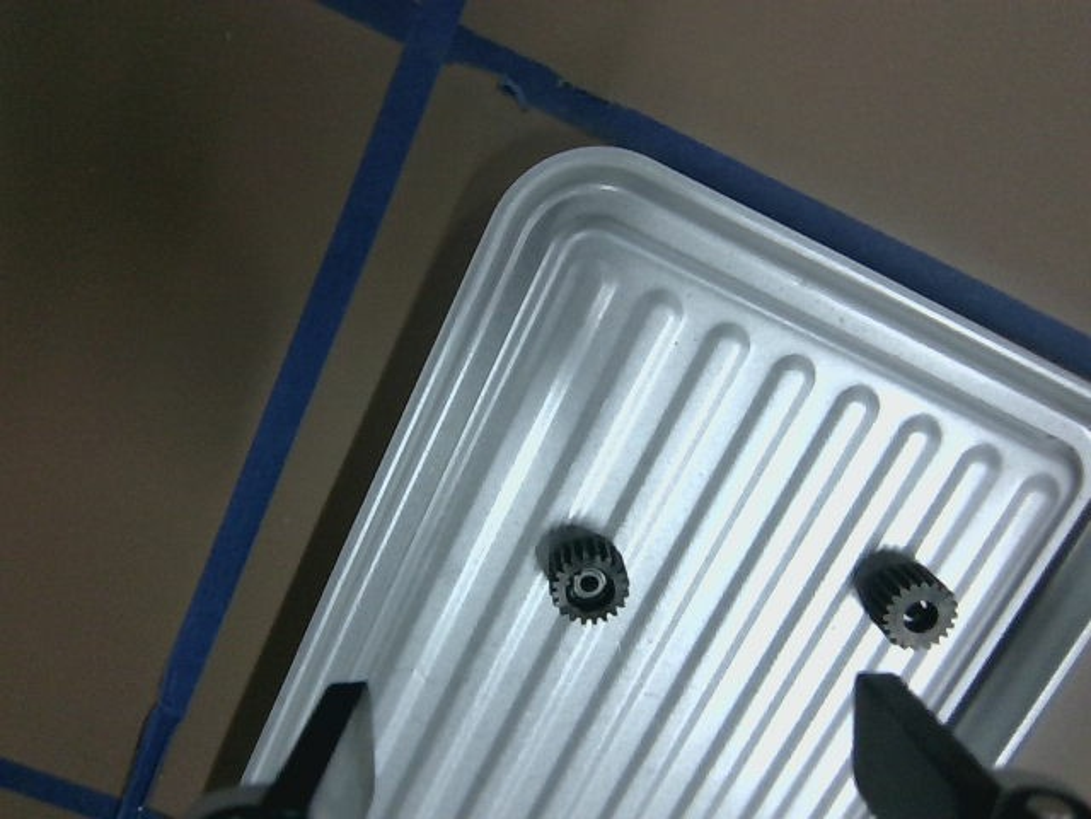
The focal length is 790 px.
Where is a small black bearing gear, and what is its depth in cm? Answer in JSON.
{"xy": [588, 580], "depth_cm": 21.9}
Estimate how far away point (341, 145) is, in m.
0.197
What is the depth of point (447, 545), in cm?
22.1
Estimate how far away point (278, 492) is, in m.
0.218
